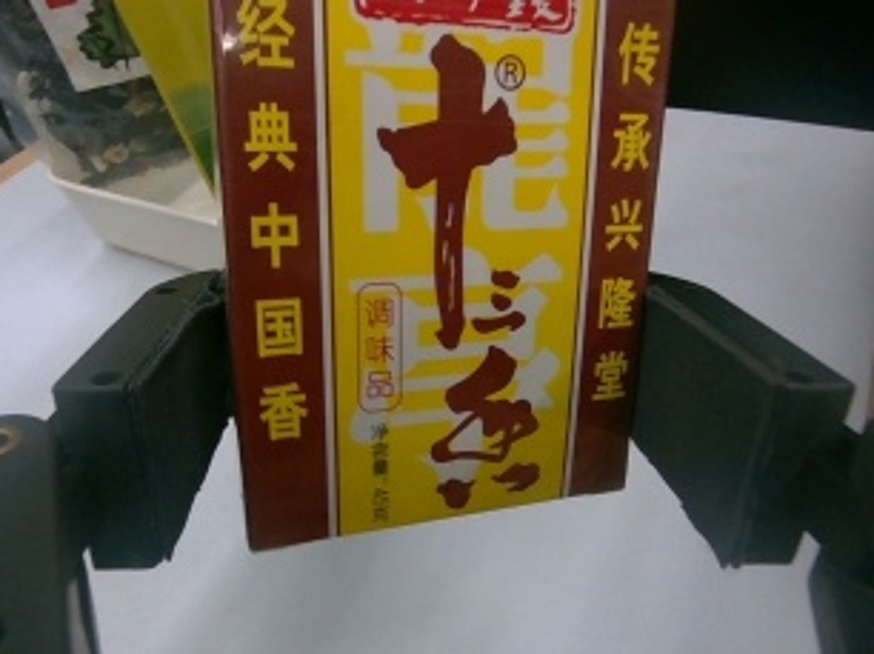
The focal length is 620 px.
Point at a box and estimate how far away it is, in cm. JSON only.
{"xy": [441, 124], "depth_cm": 7.8}
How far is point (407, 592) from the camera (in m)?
0.195
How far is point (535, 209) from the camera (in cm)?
8.5
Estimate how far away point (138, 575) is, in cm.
21.2
